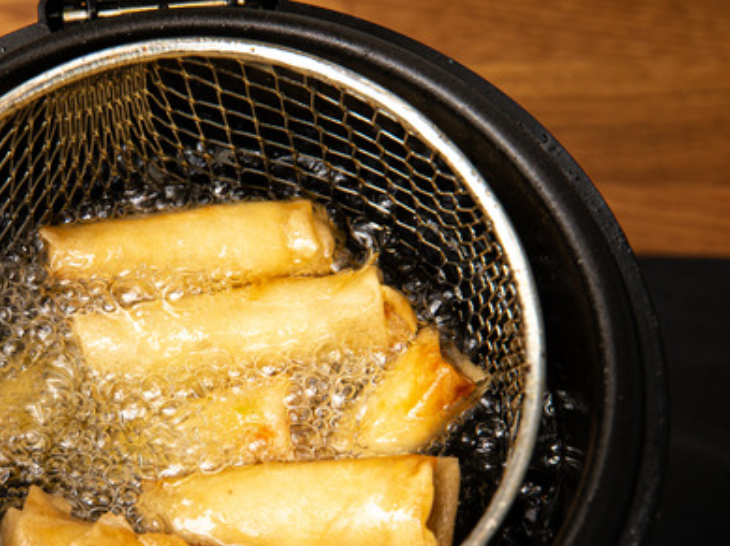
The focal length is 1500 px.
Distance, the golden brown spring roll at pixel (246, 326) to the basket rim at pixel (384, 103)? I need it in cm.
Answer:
Estimated: 6.8 cm.
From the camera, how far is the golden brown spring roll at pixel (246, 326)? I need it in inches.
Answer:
That's 15.7 in.
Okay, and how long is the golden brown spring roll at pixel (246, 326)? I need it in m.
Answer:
Around 0.088 m, longest side.
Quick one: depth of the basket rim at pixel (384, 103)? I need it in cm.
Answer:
I'd say 37.5 cm.
